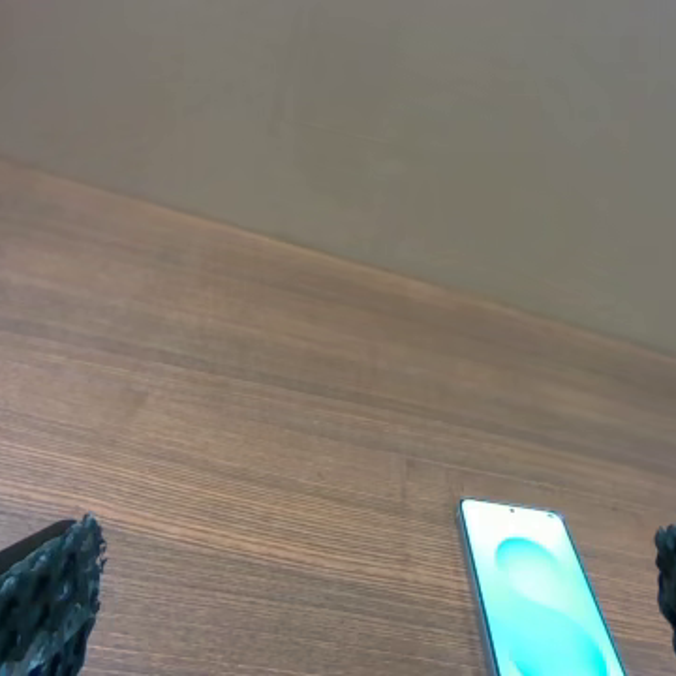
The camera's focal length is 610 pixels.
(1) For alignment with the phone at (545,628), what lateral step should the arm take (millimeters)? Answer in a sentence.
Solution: Compared with the fingertips, the phone at (545,628) sits off to the side by 78 mm right.
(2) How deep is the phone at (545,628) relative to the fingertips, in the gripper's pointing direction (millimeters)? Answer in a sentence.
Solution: Counting only the direction the gripper points, the phone at (545,628) is ahead of the jaw tips by 136 mm.
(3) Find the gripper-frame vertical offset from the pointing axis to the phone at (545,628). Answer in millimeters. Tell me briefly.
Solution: Shift 189 mm down.
